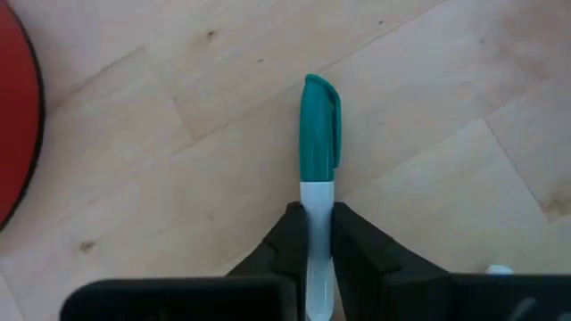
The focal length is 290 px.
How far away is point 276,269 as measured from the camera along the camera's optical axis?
0.06 m

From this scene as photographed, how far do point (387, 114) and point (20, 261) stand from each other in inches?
6.06

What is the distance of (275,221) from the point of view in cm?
10.9

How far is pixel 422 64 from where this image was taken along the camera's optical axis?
10.8 cm

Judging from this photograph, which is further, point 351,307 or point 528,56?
point 528,56

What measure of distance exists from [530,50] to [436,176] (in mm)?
59

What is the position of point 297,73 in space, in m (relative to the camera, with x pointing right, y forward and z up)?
(0.004, 0.110, 0.034)

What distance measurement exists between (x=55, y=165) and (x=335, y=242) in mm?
112

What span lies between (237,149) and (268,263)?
0.185 ft

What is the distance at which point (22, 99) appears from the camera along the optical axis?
107 millimetres

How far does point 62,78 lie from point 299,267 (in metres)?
0.12

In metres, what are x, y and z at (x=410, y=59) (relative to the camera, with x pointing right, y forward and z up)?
(0.046, 0.109, 0.039)

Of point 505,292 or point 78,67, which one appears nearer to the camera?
point 505,292

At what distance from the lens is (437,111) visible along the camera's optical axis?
10.7 cm

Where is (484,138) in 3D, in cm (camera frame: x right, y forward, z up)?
(7.3, 10.6, 0.9)

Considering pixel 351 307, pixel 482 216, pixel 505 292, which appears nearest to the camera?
pixel 505 292

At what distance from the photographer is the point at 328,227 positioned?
98mm

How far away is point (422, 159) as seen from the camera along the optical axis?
10.7 cm

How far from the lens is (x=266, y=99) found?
0.363ft

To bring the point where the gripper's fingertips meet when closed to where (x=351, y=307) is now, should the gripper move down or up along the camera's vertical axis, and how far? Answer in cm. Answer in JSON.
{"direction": "down", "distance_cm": 2.1}

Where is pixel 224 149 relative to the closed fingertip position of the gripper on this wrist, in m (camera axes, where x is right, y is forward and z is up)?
(-0.034, 0.001, 0.025)

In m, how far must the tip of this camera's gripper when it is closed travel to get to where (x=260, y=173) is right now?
0.03

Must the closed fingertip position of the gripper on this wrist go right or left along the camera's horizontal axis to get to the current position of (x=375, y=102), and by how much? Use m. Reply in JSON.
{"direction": "right", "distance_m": 0.023}

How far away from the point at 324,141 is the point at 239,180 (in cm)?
3.6

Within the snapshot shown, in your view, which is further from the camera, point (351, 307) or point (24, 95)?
point (24, 95)

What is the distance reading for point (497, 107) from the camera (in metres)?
0.11

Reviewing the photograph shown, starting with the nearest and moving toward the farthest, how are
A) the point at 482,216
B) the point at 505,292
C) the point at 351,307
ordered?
the point at 505,292, the point at 351,307, the point at 482,216
